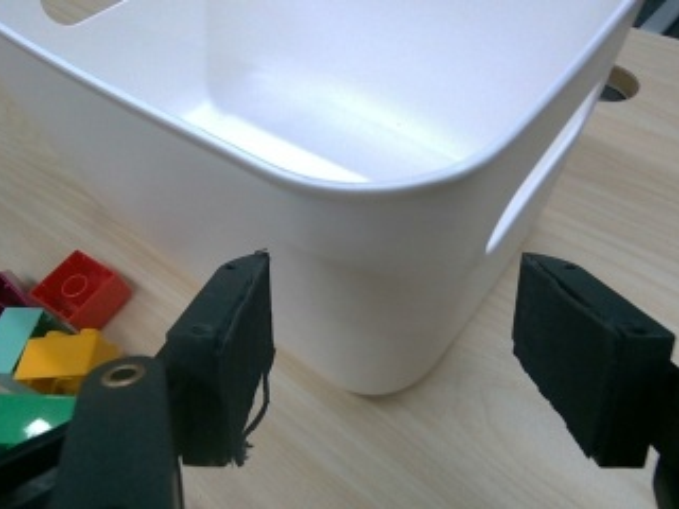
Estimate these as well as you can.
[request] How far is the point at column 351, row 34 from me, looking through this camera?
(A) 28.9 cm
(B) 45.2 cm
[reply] (A)
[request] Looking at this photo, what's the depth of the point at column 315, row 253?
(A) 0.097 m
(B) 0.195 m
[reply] (A)
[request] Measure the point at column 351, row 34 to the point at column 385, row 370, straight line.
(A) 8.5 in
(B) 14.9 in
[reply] (A)
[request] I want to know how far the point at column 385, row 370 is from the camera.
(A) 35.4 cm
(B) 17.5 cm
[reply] (B)
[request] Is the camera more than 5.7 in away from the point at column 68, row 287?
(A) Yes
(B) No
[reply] (A)
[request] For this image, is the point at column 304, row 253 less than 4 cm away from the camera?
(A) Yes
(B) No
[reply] (B)
